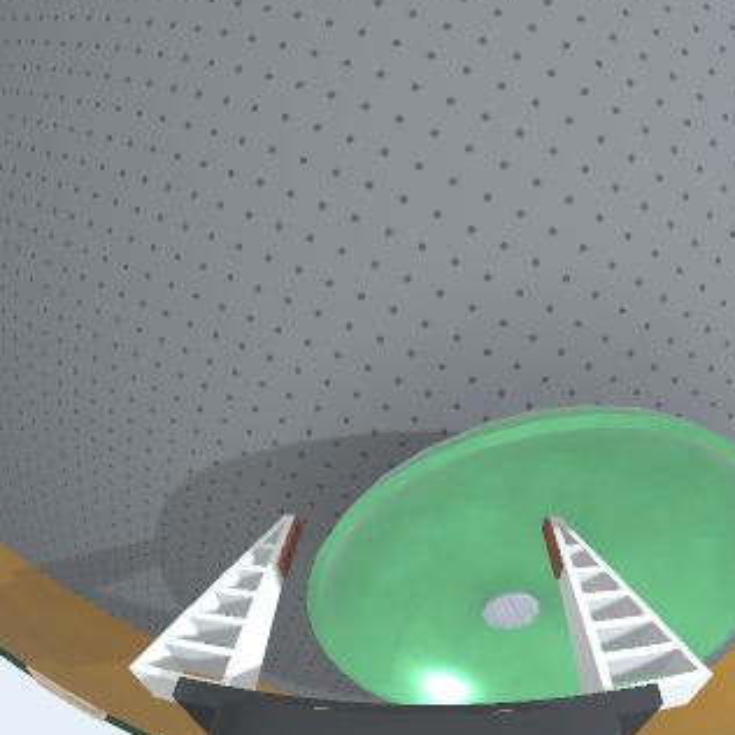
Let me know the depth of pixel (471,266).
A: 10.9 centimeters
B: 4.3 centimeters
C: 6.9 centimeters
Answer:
A
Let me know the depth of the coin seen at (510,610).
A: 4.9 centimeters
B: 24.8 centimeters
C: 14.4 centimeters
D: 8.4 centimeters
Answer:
C
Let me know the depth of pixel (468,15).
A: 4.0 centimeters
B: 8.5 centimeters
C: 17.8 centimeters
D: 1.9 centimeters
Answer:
B
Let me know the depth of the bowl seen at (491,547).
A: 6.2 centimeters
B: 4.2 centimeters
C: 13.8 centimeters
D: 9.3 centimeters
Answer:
C
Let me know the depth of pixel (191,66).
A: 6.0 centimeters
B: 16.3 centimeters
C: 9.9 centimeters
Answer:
C
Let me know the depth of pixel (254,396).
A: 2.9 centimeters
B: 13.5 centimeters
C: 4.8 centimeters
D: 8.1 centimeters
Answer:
B
